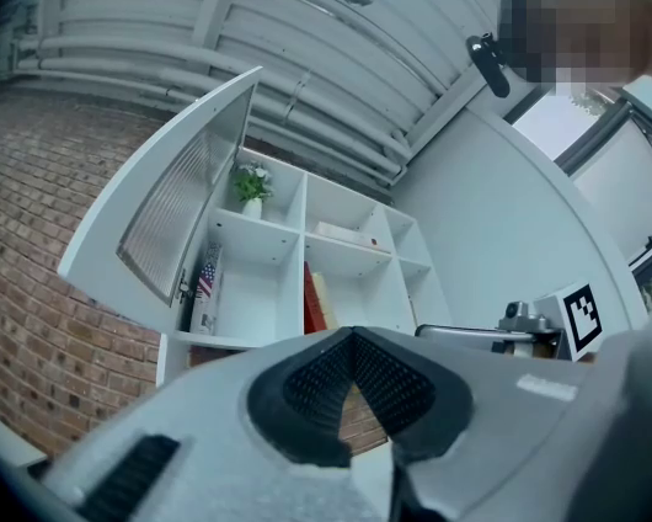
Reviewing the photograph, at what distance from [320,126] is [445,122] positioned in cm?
108.4

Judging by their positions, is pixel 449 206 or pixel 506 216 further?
pixel 449 206

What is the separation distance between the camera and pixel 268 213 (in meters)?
0.806

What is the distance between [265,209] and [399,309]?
70.7 centimetres

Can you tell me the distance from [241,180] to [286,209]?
0.267 metres

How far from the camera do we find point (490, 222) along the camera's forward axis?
83.7cm

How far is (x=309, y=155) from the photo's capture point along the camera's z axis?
1.303m

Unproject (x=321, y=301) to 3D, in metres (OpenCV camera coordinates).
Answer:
(-0.014, 0.126, 0.584)

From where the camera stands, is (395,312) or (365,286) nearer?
(395,312)

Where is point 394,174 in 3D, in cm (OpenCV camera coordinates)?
(57.5, -73.5, 139.8)

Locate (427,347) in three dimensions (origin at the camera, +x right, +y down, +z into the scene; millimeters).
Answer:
(47, 42, 77)

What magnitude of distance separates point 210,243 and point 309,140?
105.5 cm

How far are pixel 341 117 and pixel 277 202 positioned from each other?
0.743 metres

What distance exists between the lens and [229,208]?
2.220 feet

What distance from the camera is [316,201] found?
850mm

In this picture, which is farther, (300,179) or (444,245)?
(444,245)

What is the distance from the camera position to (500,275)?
763 millimetres

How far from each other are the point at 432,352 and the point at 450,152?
1.662 m

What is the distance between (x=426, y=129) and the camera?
47.51 inches

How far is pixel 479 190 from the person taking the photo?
90.8 centimetres

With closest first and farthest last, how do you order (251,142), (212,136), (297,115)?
1. (212,136)
2. (297,115)
3. (251,142)

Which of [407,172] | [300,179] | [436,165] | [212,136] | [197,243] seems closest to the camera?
[212,136]

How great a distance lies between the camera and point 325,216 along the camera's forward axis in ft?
3.072
